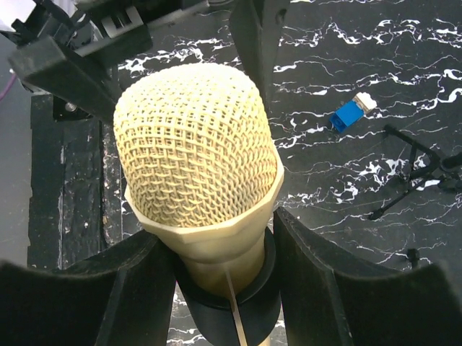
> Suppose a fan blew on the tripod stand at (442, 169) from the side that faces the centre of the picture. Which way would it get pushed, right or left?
right
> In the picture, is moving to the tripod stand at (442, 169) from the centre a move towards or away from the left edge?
away from
